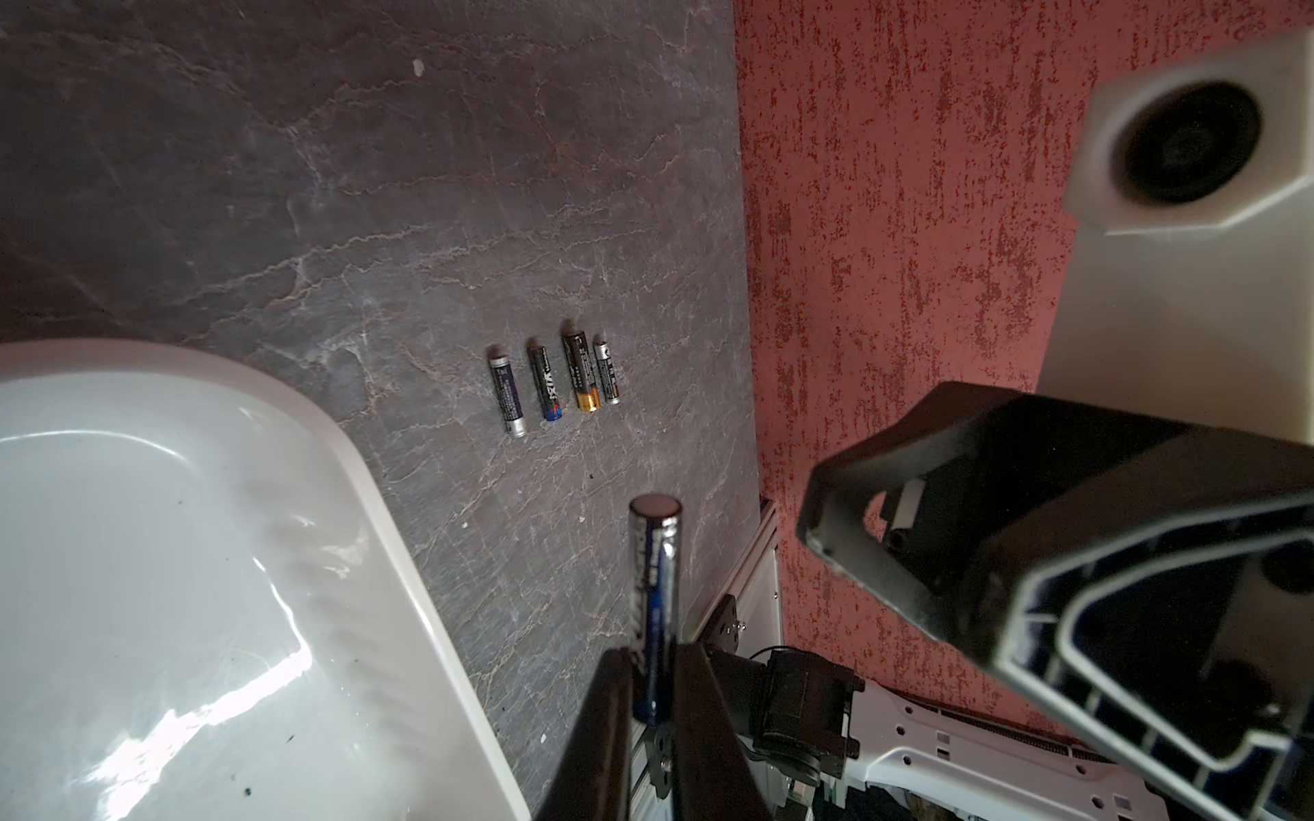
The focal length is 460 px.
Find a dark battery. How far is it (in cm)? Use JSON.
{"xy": [577, 343], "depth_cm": 29.3}
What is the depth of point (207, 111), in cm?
14.7
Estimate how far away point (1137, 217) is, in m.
0.101
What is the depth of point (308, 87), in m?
0.171
